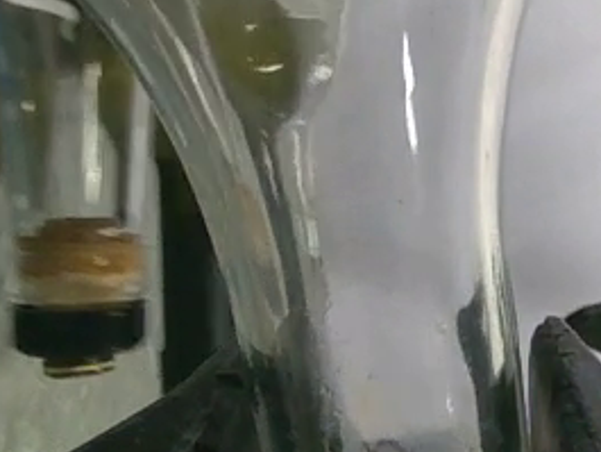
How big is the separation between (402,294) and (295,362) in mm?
14

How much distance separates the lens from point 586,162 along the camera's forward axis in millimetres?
787

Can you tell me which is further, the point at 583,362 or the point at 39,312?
the point at 39,312

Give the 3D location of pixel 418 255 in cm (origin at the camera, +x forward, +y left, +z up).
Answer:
(10.7, -1.3, -0.3)

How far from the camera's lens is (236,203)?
110mm

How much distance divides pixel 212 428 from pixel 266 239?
0.073 ft

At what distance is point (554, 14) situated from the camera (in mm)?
716

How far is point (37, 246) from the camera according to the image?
21.3 cm

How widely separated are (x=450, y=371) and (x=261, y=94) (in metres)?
0.036

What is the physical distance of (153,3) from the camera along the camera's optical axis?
0.350 ft

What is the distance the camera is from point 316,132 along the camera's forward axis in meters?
0.106

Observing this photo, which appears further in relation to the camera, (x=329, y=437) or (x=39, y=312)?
(x=39, y=312)

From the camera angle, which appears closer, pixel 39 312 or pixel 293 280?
pixel 293 280

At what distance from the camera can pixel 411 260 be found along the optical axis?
4.22 inches

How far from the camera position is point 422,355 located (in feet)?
0.353

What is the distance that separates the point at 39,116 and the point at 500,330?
133 mm

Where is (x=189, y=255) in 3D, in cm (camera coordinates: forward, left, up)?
(29.9, 3.1, -0.9)

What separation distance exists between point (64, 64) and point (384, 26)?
124 millimetres

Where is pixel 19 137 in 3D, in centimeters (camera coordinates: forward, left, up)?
(21.6, 5.7, 1.9)

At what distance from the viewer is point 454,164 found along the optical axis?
107 millimetres
